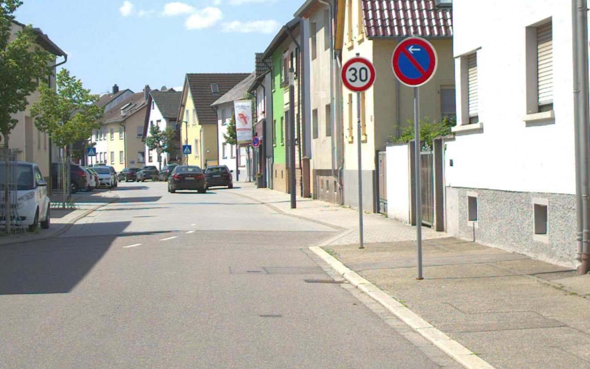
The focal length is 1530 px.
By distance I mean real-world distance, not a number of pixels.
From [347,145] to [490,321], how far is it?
1401 inches

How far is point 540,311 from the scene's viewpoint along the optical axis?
49.0 feet

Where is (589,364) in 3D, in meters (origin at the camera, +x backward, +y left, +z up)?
(-11.16, -2.14, -1.30)

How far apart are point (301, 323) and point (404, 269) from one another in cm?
632

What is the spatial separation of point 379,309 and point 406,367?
192 inches

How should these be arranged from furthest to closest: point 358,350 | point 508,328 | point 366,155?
point 366,155 → point 508,328 → point 358,350

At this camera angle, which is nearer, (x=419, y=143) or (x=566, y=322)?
(x=566, y=322)

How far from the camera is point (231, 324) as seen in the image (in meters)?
14.5

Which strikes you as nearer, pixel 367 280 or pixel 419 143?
pixel 367 280

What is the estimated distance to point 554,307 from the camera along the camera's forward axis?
50.0 feet

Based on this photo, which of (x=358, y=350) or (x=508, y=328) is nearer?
(x=358, y=350)

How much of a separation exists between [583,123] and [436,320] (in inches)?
211

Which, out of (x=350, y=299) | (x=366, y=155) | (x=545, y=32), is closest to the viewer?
(x=350, y=299)

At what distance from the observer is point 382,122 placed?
141ft

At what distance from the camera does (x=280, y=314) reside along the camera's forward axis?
50.7 feet

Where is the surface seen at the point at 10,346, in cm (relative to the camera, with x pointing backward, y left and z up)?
(-1278, 238, -135)

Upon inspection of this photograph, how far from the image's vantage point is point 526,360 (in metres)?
11.6

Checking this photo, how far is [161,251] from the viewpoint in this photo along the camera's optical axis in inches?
1025

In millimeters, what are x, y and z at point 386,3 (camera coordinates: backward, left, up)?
(-42305, -2525, 4962)

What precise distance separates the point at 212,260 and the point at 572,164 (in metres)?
6.46

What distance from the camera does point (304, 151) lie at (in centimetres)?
7369

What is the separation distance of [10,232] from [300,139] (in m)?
42.4

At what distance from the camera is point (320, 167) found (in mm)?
63544
